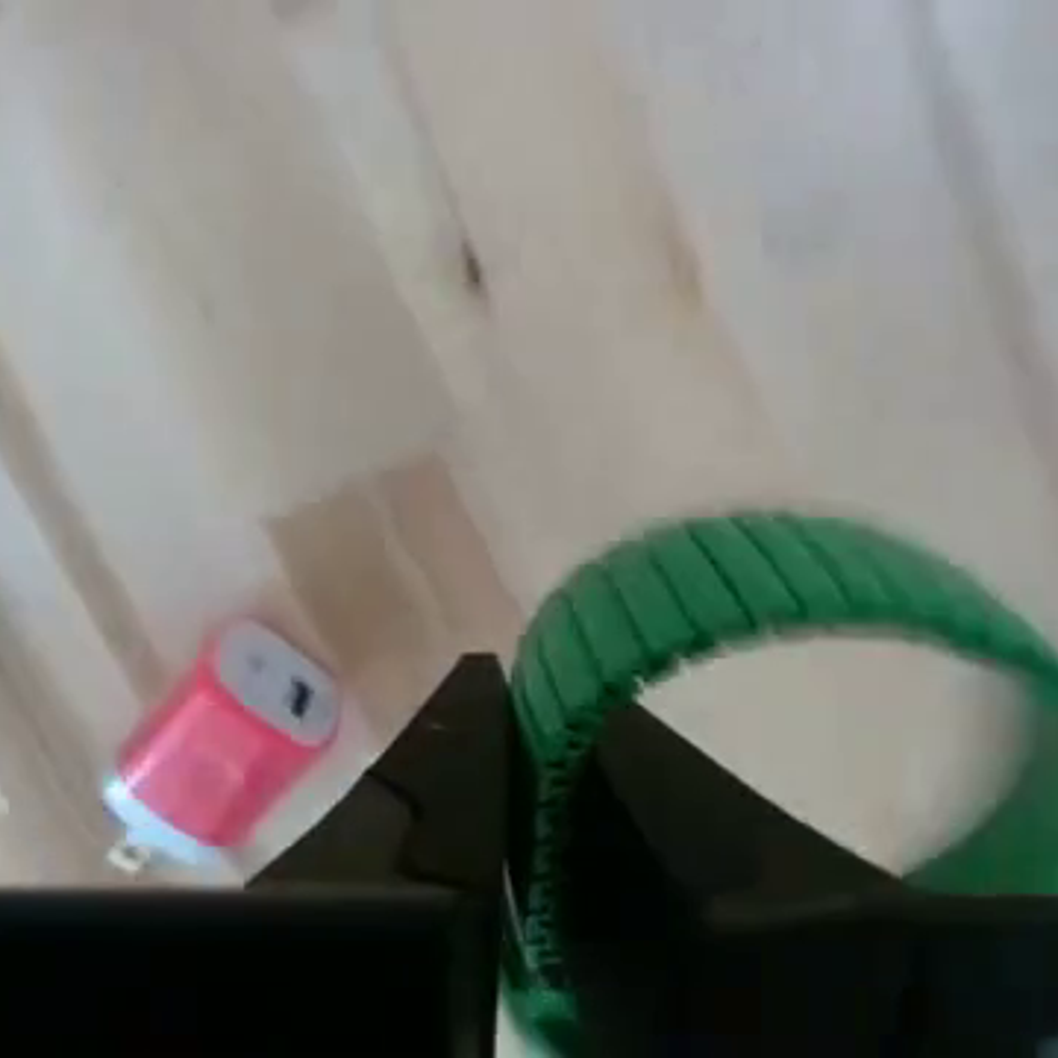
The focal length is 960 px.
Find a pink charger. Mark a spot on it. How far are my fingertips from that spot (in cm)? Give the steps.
Where the fingertips would meet: at (527, 696), depth: about 10.9 cm
Pink charger: at (218, 750), depth: about 16.5 cm
Ahead = object depth - fingertip depth = 16.5 - 10.9 = 5.6 cm
Right of the fingertips: about -4.8 cm
Down from the fingertips: about 1.9 cm
Straight-line distance = sqrt(ahead^2 + right^2 + down^2) = sqrt(5.6^2 + (-4.8)^2 + 1.9^2) = 7.6 cm
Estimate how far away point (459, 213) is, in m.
0.16
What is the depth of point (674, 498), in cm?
16.7
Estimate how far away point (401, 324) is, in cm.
16.6
